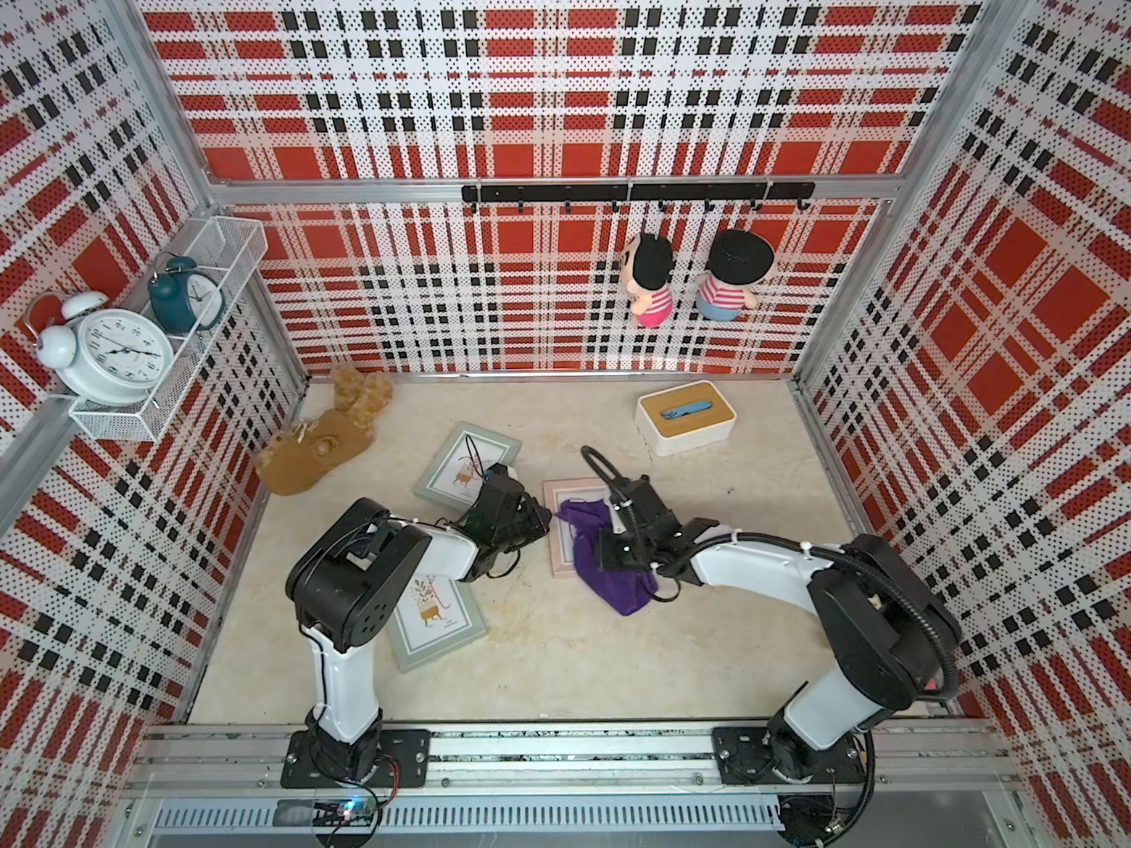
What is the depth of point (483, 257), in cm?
104.9
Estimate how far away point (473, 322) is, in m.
1.186
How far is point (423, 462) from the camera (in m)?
1.087
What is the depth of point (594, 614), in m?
0.894
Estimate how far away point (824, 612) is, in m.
0.478
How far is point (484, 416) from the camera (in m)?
1.180
